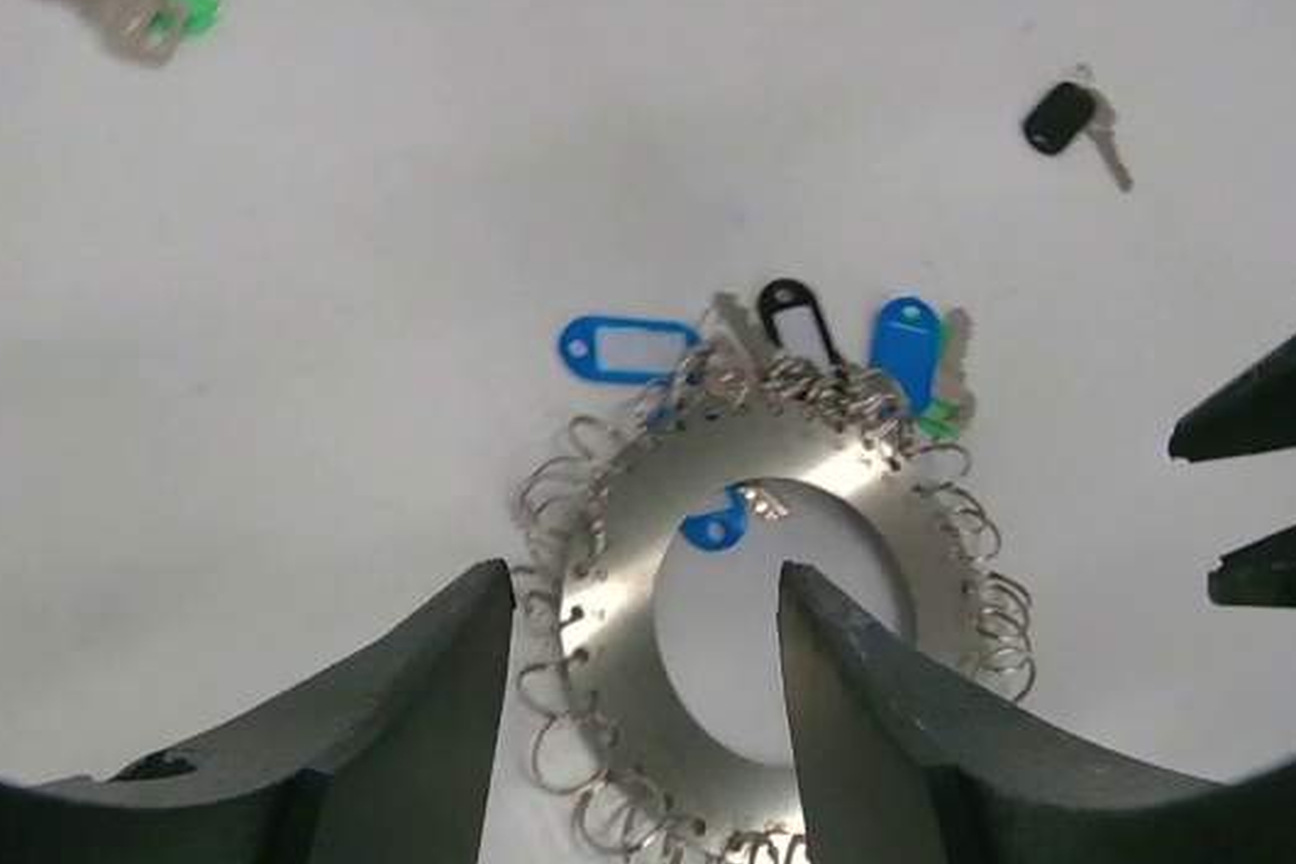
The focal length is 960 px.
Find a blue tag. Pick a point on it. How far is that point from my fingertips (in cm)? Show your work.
Where the fingertips would meet: pixel (641, 582), depth ≈ 14.9 cm
Blue tag: pixel (904, 347), depth ≈ 33.6 cm
Forward = object depth − fingertip depth = 33.6 − 14.9 = 18.7 cm
Right of the fingertips ≈ 9.0 cm
Down from the fingertips ≈ -6.1 cm
Straight-line distance = √(forward² + right² + down²) = √(18.7² + 9.0² + (-6.1)²) = 21.6 cm
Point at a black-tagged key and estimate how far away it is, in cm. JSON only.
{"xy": [1067, 108], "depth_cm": 41.7}
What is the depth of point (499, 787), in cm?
24.4
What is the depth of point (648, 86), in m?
0.345
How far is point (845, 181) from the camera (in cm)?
36.2
